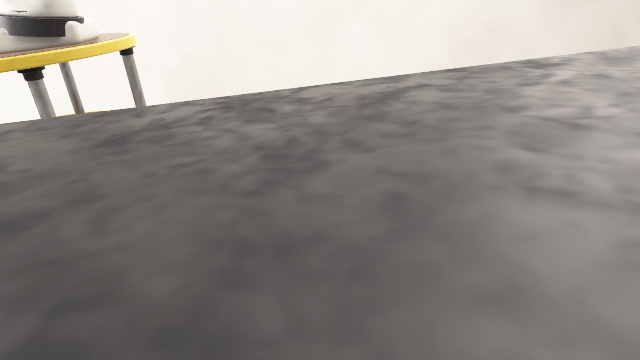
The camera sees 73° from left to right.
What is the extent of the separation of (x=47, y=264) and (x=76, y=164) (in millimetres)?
155

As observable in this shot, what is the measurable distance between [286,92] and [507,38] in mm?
2082

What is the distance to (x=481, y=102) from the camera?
39.0cm

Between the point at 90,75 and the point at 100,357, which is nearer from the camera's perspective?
the point at 100,357

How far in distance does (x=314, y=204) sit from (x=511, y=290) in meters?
0.111

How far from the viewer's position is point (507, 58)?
7.417 feet

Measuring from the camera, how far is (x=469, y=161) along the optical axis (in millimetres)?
271

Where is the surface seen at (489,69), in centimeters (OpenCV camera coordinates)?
(20.3, -13.3, 51.7)

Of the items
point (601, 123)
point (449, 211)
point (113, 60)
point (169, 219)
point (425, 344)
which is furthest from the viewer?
point (113, 60)

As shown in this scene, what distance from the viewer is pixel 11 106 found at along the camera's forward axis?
2.036 metres

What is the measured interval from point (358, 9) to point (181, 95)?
0.957m

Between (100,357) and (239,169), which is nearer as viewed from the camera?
(100,357)

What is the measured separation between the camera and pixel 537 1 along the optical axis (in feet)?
7.101

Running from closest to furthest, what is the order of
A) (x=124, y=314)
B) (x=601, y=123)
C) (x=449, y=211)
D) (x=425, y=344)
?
(x=425, y=344) → (x=124, y=314) → (x=449, y=211) → (x=601, y=123)

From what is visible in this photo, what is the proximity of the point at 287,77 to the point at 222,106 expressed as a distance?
1.734 m

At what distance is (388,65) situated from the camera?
86.35 inches

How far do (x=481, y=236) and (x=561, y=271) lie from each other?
0.035 m

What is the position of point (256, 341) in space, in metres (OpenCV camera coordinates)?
(-0.022, 0.055, 0.148)

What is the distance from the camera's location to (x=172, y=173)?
11.84 inches

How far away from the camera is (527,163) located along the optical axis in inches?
10.23

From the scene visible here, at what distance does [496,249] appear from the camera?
183mm

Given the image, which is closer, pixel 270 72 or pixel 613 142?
pixel 613 142

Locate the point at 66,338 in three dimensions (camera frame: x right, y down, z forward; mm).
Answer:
(-93, 58, 158)
